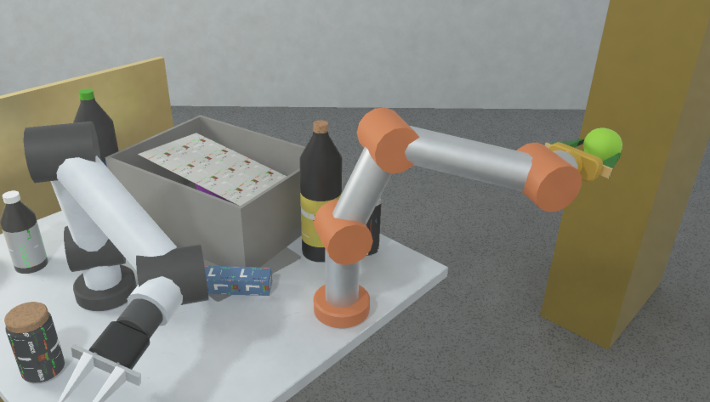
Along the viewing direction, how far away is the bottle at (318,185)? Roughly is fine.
The depth is 1.3 m.
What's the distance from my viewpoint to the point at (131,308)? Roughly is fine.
0.9 m, roughly.
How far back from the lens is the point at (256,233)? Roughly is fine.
Roughly 1.3 m.
